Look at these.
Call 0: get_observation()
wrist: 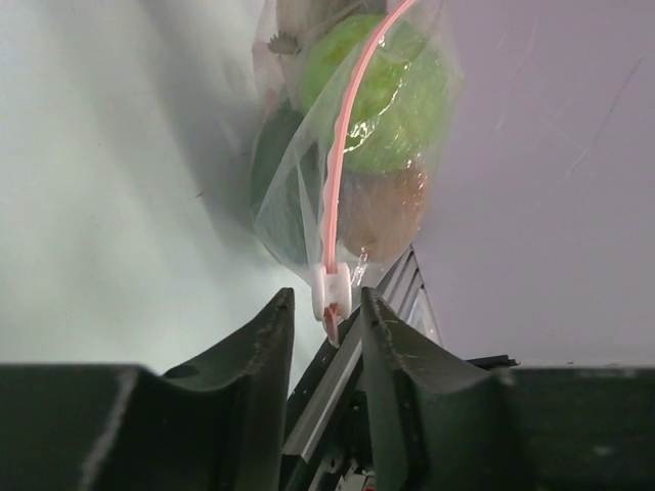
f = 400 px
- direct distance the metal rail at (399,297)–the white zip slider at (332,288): 0.414 meters
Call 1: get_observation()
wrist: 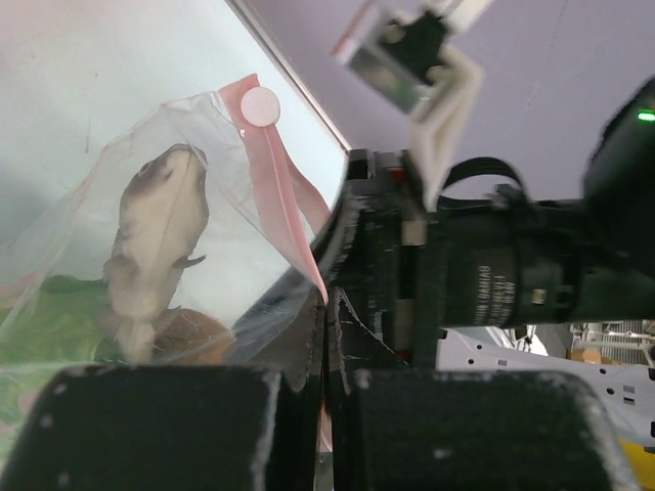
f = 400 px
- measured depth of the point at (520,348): 0.923 meters
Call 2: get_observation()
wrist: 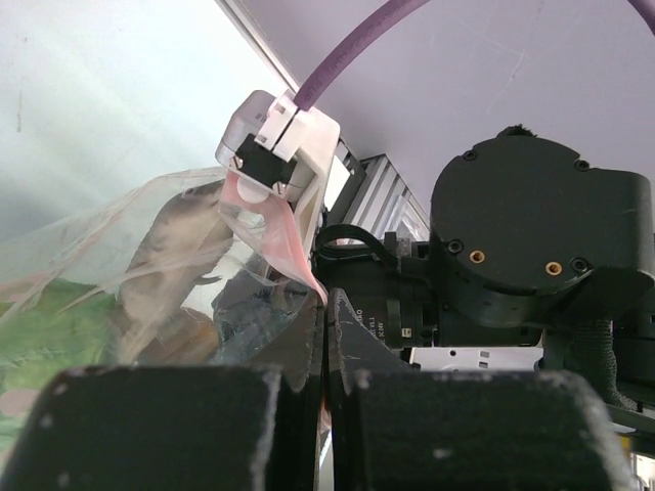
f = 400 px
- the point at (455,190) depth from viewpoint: 0.148 meters
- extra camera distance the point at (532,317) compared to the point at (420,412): 0.140 meters
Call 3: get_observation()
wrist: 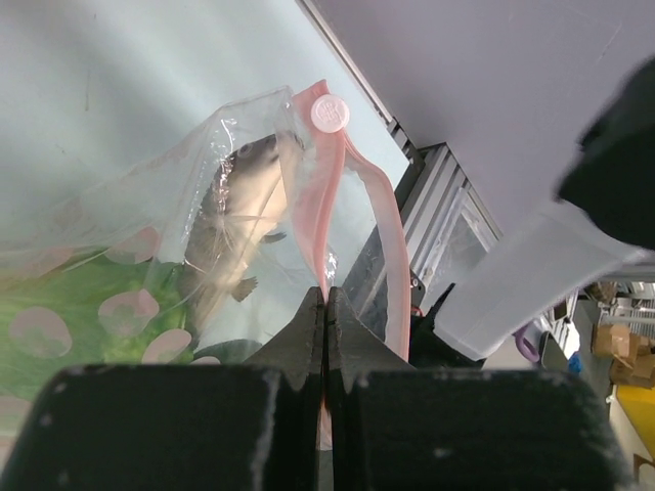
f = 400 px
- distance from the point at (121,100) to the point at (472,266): 0.535 meters
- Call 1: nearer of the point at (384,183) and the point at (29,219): The point at (384,183)
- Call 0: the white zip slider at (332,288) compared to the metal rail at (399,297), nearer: The white zip slider
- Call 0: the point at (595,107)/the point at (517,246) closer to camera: The point at (595,107)
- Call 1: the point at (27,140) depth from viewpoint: 0.327 meters
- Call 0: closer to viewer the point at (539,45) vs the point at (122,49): The point at (122,49)
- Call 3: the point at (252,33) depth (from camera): 0.409 meters
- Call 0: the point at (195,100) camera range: 0.276 meters
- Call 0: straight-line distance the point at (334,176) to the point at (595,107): 0.444 meters
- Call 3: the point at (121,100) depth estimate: 0.323 meters
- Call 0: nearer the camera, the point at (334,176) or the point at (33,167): The point at (334,176)
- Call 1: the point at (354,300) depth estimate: 0.168 meters
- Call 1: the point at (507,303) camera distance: 0.163 meters
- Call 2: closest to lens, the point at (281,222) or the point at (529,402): The point at (529,402)
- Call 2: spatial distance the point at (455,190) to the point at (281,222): 0.070 meters
